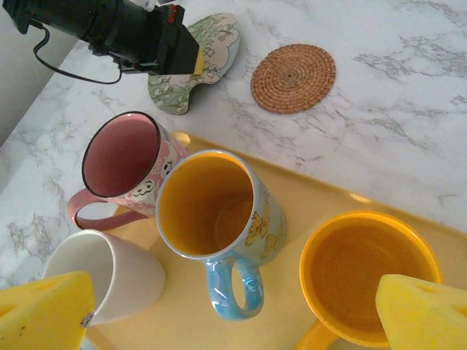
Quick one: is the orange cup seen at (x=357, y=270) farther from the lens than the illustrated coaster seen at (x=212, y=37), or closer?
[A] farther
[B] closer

[B]

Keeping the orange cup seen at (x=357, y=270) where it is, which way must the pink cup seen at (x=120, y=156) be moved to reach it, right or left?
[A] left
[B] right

[B]

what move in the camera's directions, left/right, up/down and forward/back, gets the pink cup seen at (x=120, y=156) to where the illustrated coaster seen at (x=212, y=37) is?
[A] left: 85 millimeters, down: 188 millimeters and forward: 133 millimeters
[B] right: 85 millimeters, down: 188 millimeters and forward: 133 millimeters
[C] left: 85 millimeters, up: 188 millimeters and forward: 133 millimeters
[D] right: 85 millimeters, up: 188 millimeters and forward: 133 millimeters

[D]

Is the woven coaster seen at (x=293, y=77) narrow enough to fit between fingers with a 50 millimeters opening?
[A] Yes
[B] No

[B]

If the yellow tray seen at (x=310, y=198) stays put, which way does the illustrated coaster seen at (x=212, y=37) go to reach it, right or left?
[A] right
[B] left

[A]

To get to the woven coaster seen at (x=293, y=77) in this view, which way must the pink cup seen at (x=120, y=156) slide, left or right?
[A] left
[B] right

[B]

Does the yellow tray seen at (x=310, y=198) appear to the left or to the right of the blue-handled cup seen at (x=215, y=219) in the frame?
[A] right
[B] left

[A]

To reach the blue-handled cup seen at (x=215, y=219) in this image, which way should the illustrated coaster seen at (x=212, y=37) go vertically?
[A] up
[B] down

[B]

